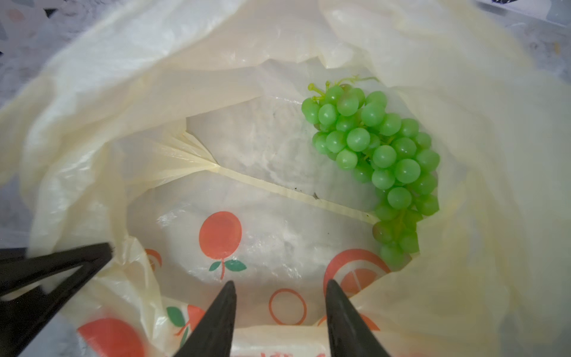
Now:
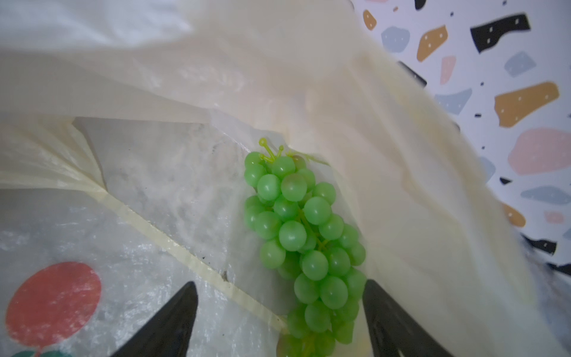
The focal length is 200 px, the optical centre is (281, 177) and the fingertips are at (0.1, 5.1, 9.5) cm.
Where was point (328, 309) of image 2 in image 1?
[407, 187]
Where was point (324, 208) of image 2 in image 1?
[378, 110]
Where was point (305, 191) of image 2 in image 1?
[358, 104]
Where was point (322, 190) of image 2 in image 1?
[373, 98]
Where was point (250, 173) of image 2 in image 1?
[309, 113]
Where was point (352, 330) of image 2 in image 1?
[437, 197]
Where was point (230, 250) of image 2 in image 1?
[314, 179]
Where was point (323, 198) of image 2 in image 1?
[375, 102]
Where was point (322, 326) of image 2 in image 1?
[406, 203]
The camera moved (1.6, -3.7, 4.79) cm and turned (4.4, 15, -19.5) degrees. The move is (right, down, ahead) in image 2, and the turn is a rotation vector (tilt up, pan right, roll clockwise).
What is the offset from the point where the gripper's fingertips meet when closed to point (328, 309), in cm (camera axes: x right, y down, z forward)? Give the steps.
In image 1: (407, 187)
Lens distortion: small, but non-square pixels can throw off triangulation
Depth by eye ≈ 13.8 cm
Right of the camera ≈ 3.3 cm
Down from the camera ≈ 8.5 cm
Offset = (right, down, depth) - fingertips = (3.3, 8.5, 13.8) - (0.1, 5.1, 9.5) = (3.2, 3.4, 4.3) cm
If I closed now, would that point be between the fingertips? no
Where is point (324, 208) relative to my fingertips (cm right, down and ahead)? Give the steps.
In image 1: (378, 110)
Lens distortion: small, but non-square pixels can throw off triangulation
Depth by eye ≈ 14.0 cm
Right of the camera ≈ 3.0 cm
Down from the camera ≈ 2.0 cm
Offset = (right, down, depth) - fingertips = (3.0, 2.0, 14.0) - (0.1, 5.1, 9.5) = (2.9, -3.1, 4.5) cm
If I closed now, would that point be between the fingertips? no
